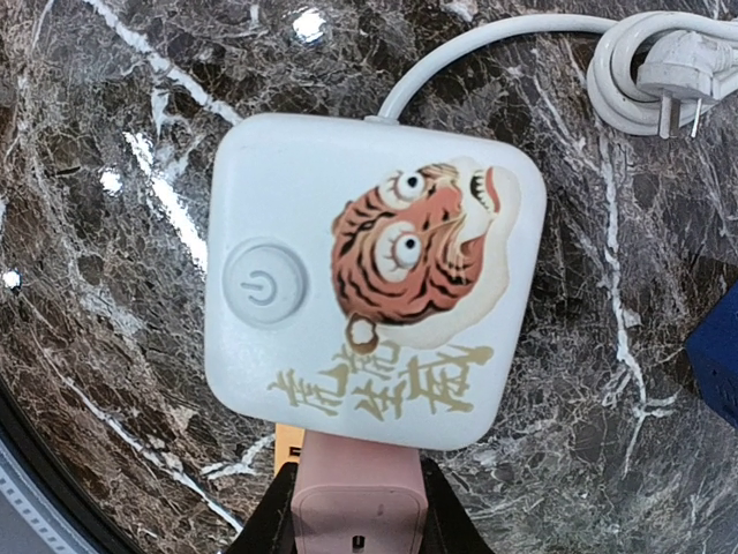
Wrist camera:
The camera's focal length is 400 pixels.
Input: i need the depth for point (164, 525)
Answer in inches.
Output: The distance between the lens and point (164, 525) is 7.8 in.
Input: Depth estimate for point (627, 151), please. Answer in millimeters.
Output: Measured from the camera, point (627, 151) is 137 mm away.
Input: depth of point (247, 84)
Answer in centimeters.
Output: From the viewpoint of this photo, point (247, 84) is 13.9 cm away.
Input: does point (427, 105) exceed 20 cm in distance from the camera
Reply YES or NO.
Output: NO
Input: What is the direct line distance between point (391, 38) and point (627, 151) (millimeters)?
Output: The direct distance between point (391, 38) and point (627, 151) works out to 110 mm.
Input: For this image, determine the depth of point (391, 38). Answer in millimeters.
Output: From the lens, point (391, 38) is about 133 mm away.
